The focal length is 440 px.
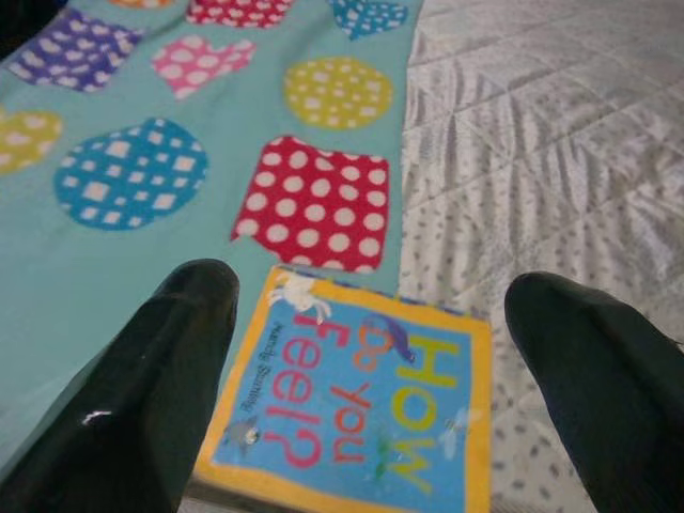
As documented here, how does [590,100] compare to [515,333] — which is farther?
[590,100]

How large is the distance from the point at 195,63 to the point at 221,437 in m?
0.450

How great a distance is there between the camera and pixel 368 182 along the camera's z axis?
0.450 metres

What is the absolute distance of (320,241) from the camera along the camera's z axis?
0.404 meters

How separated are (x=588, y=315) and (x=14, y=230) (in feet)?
1.500

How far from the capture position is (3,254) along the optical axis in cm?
36.8

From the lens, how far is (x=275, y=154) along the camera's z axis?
0.457 metres

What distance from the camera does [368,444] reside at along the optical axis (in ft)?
0.978

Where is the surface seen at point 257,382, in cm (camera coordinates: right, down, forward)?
(-6.5, 9.1, 31.3)

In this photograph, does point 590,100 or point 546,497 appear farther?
point 590,100

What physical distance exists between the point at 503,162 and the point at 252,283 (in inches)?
12.39

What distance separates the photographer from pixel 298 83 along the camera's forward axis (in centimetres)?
52.7

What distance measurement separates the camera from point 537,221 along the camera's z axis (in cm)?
44.4

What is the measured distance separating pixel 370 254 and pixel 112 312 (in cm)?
22.1

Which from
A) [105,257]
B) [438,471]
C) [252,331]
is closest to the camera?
[438,471]

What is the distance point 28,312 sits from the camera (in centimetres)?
34.1

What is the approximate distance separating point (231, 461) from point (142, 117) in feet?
1.230

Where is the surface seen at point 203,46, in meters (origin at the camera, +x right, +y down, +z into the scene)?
(-0.185, -0.272, 0.557)

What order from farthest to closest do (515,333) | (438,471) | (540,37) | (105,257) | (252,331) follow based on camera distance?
(540,37) → (105,257) → (252,331) → (438,471) → (515,333)

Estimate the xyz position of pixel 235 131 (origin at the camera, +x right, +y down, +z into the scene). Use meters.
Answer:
(-0.121, -0.136, 0.471)

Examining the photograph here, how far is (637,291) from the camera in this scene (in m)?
0.405

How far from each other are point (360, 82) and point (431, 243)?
0.815 feet
